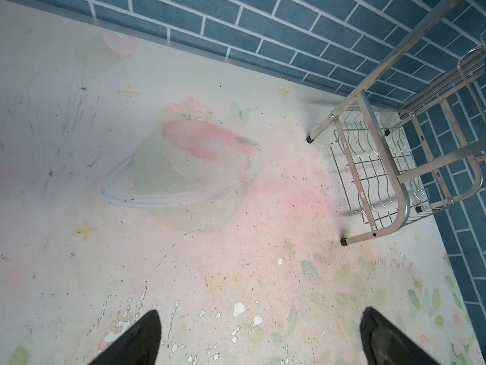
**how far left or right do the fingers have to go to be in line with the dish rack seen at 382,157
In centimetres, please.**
right by 18.8cm

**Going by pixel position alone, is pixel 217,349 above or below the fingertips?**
below

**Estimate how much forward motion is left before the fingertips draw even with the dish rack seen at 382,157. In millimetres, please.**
245mm

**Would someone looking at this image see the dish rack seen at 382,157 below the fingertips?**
no

